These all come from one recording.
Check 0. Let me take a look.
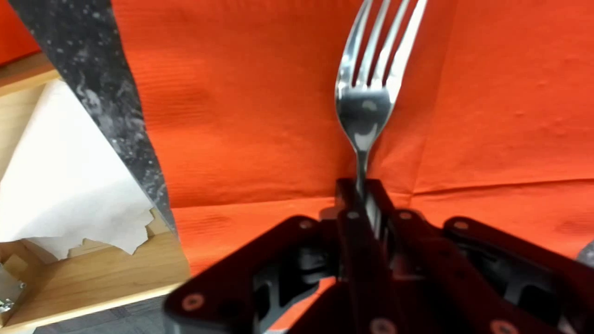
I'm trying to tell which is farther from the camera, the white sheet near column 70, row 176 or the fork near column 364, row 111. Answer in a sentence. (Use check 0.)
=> Of the white sheet near column 70, row 176 and the fork near column 364, row 111, the more remote from the camera is the white sheet.
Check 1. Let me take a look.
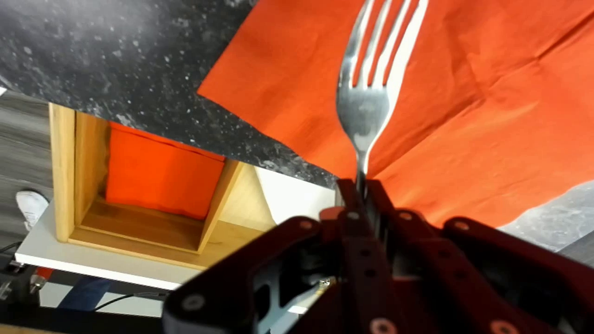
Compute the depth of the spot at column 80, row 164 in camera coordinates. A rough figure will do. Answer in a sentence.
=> The camera is separated from the spot at column 80, row 164 by 34 cm.
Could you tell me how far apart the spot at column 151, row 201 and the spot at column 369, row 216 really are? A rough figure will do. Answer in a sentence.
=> The direct distance between the spot at column 151, row 201 and the spot at column 369, row 216 works out to 38 cm.
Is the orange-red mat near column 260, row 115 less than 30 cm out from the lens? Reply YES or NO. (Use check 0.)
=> YES
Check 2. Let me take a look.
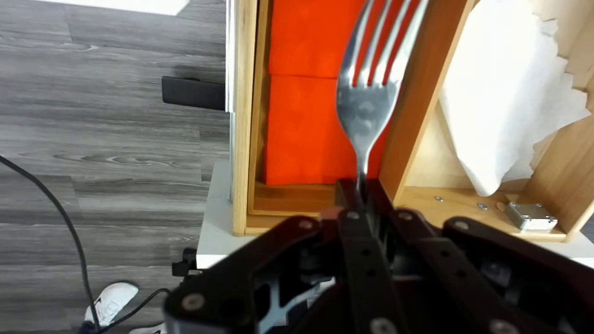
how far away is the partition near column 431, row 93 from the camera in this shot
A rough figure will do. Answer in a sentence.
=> From where the picture was taken, the partition near column 431, row 93 is about 29 cm away.
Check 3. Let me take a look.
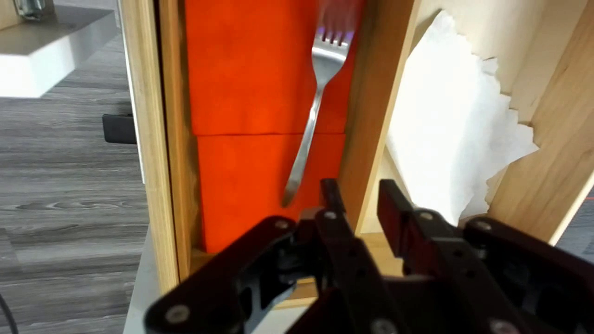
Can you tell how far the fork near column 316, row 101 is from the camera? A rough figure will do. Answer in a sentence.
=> The distance between the camera and the fork near column 316, row 101 comes out to 28 cm.
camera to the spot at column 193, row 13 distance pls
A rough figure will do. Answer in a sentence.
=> The spot at column 193, row 13 lies at roughly 23 cm from the camera.
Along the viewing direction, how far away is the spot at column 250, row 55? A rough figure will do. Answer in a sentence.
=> From the viewpoint of this photo, the spot at column 250, row 55 is 25 cm away.
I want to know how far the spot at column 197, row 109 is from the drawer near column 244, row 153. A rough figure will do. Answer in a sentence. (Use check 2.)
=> Between the spot at column 197, row 109 and the drawer near column 244, row 153, the distance is 91 cm.
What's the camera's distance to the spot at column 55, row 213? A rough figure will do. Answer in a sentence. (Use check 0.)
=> From the lens, the spot at column 55, row 213 is about 35 cm away.
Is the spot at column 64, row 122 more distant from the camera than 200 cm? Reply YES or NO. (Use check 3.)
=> NO
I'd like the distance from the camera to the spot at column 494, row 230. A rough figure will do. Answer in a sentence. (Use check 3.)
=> The distance from the camera to the spot at column 494, row 230 is 12 cm.
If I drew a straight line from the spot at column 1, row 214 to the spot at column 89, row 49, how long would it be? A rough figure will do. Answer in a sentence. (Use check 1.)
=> The straight-line distance between the spot at column 1, row 214 and the spot at column 89, row 49 is 200 cm.
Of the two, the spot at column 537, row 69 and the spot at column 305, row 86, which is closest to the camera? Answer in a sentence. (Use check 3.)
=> Of the spot at column 537, row 69 and the spot at column 305, row 86, nearest the camera position is the spot at column 305, row 86.
